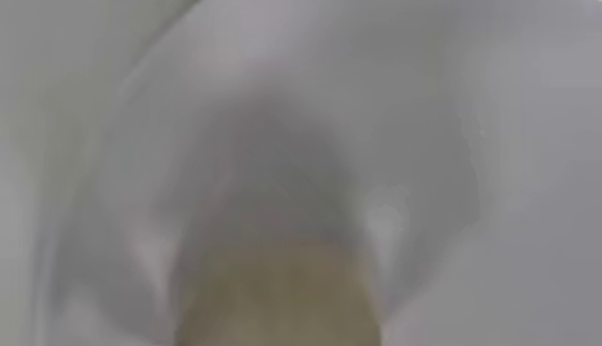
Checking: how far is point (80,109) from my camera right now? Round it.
0.24 metres.
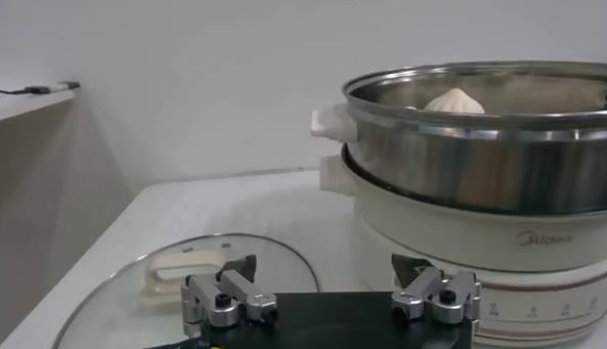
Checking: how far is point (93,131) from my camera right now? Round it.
0.70 metres.
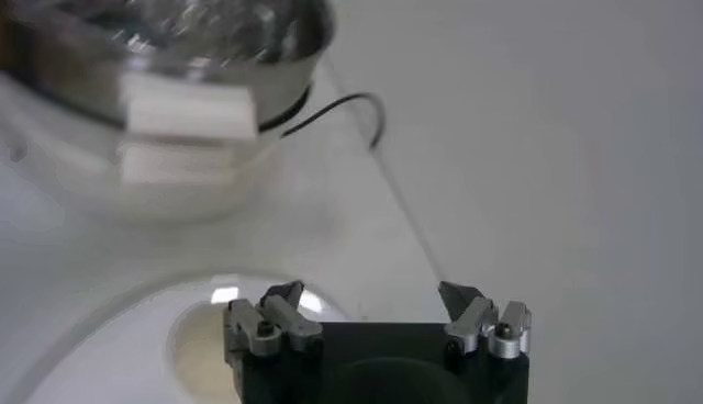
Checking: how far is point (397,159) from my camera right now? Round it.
0.59 metres.
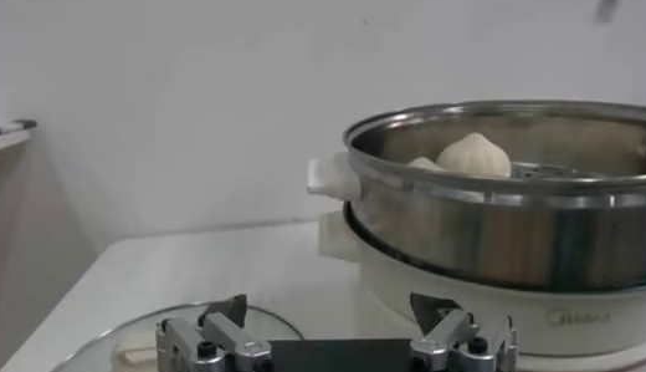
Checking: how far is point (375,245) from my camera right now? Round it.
0.32 metres.
